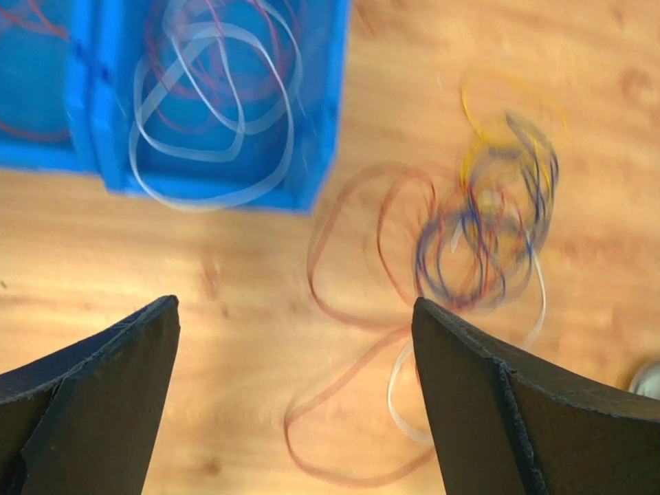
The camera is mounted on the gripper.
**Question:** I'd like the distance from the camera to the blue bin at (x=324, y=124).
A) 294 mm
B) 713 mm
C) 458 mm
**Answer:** A

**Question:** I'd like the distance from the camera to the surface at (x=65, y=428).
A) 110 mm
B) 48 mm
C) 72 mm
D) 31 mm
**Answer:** C

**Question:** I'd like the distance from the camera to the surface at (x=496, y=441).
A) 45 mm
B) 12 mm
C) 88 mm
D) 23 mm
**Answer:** C

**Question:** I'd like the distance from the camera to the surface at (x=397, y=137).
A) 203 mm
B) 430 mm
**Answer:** B

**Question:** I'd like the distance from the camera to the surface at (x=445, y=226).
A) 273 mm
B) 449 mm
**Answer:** B

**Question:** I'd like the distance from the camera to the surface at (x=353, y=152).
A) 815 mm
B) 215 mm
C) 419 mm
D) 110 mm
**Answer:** C

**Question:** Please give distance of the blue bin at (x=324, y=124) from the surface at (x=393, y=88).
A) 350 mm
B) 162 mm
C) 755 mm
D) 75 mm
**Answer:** B

